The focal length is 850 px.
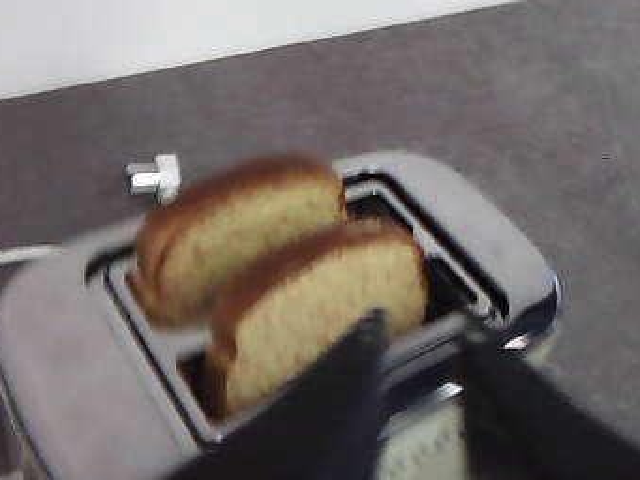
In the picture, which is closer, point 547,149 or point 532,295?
point 532,295

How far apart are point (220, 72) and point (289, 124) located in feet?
0.331

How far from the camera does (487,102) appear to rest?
0.856 meters

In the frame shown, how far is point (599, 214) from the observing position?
74.7cm

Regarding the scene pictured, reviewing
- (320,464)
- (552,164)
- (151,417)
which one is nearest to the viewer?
(320,464)

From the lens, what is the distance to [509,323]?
39.7cm

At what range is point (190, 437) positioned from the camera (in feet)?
1.124

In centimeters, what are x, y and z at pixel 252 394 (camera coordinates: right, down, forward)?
(-2.7, 6.2, 35.7)

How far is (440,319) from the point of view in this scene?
40.5 centimetres

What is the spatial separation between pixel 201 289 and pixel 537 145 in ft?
1.661

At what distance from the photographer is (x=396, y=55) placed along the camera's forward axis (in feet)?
2.954

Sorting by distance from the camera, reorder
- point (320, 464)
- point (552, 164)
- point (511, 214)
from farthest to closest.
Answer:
point (552, 164) → point (511, 214) → point (320, 464)

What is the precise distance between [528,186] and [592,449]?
0.700m

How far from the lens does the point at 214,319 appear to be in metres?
0.344

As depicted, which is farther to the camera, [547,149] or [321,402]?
[547,149]

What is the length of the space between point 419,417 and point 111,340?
0.132 m

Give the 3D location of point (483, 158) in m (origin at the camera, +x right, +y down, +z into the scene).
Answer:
(0.153, -0.076, 0.786)

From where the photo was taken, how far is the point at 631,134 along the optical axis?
2.776 ft

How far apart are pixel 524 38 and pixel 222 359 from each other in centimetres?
73.1

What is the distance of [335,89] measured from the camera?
0.837m

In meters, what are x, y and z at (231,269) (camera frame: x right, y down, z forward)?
(-0.040, 0.013, 0.405)

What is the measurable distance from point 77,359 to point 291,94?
0.498 metres

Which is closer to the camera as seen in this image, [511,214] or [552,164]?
[511,214]
